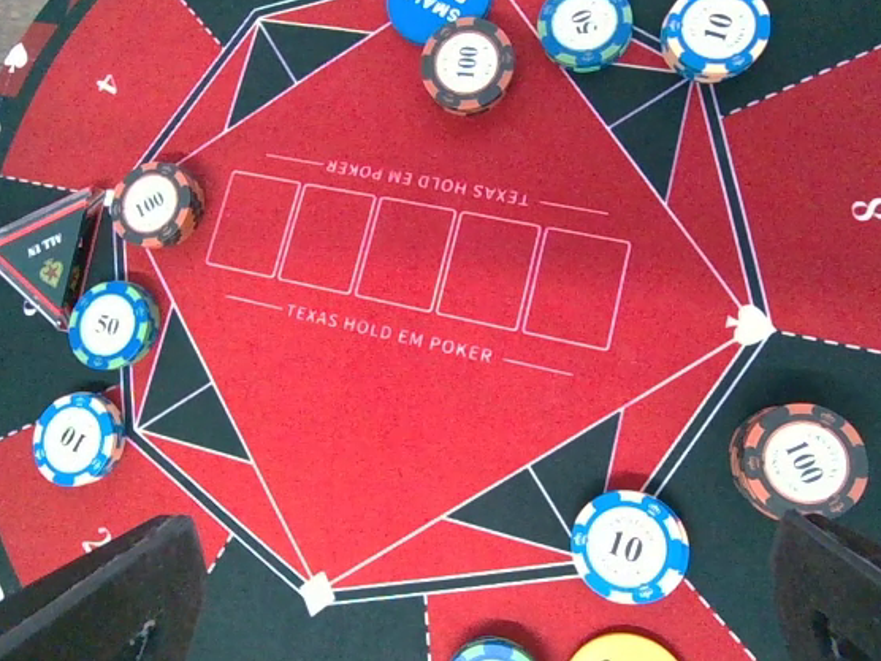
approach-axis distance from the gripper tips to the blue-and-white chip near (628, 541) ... 10.0 cm
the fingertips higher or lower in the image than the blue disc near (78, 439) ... Lower
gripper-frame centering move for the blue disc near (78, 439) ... Left: 17.7 cm and down: 8.6 cm
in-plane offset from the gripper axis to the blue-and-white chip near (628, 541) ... Right: 5.3 cm and down: 9.4 cm
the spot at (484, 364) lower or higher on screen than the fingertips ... Higher
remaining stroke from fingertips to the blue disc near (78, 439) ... 14.8 cm
